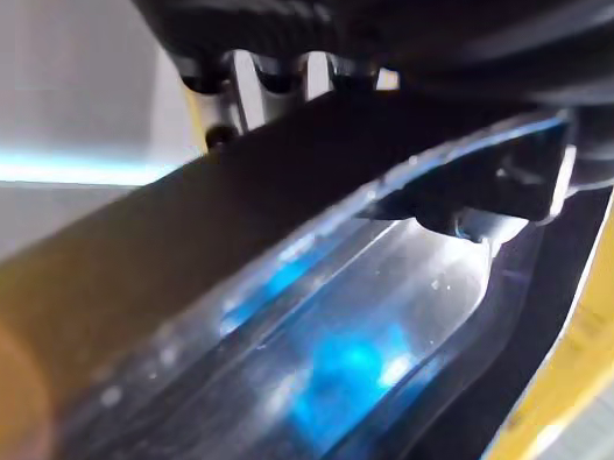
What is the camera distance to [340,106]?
0.07 metres

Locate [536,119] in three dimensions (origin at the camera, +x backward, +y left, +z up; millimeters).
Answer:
(-61, -39, 19)

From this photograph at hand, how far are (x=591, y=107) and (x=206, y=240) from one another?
6.6 cm

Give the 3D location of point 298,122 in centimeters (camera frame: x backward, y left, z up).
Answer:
(-7.2, 0.1, 2.1)

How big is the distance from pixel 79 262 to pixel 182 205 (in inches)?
0.65

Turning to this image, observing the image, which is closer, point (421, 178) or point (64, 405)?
point (64, 405)

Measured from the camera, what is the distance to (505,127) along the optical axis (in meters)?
0.06

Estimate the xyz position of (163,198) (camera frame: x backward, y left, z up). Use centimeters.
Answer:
(-6.2, 2.4, 0.5)

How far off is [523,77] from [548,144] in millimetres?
21

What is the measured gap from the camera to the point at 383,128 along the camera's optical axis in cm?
6.6

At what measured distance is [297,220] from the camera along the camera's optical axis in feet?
0.18

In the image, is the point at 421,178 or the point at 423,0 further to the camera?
the point at 421,178

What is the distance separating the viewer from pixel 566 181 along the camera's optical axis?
6.9cm

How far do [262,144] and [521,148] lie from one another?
51mm

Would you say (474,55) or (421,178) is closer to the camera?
(474,55)

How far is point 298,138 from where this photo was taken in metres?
0.07

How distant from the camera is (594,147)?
63 mm

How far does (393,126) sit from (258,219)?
0.101 ft

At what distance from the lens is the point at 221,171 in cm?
6.5

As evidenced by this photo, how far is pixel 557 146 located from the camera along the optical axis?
0.07 meters
